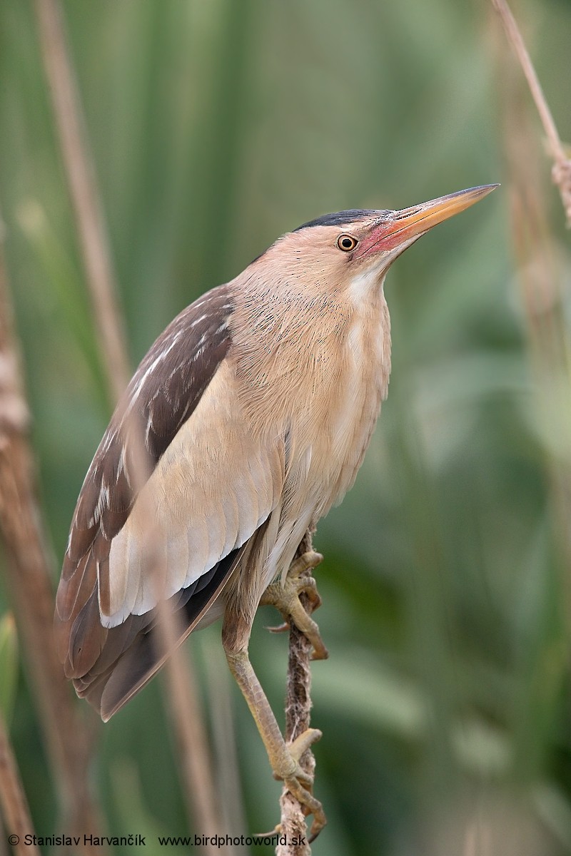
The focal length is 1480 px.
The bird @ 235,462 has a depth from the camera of 19.3 inches.
